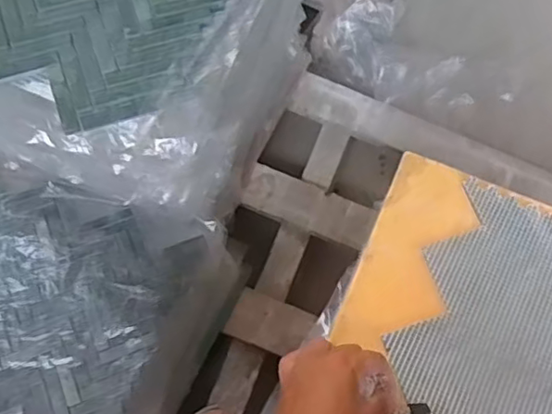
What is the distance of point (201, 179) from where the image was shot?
0.648 m

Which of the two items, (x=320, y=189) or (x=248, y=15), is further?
(x=320, y=189)

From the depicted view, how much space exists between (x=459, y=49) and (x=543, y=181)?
11.01 inches

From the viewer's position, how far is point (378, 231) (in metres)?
0.550

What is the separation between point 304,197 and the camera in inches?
32.43

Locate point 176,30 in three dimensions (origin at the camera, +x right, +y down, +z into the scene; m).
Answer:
(-0.083, -0.151, 0.543)

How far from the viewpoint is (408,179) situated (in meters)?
0.565

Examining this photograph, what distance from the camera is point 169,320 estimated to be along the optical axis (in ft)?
2.229

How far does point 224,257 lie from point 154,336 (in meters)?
0.123

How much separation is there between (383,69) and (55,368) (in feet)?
1.991

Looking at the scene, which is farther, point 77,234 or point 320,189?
point 320,189

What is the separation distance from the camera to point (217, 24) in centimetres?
55.8

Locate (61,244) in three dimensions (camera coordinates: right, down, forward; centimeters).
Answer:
(-23.6, 4.5, 69.4)

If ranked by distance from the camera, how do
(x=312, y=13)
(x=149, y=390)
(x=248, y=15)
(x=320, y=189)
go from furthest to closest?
(x=312, y=13) → (x=320, y=189) → (x=149, y=390) → (x=248, y=15)

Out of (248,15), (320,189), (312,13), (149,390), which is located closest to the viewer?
(248,15)

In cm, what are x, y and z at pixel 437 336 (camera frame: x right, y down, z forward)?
(14.1, 11.3, 49.2)

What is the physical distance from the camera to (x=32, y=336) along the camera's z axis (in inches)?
25.51

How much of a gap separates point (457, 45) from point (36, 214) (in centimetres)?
69.6

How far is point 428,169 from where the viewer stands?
1.854 feet

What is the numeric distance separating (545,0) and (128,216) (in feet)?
2.711

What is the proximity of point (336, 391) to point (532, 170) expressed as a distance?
0.579m

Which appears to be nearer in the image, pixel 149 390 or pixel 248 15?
pixel 248 15

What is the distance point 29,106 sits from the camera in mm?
525
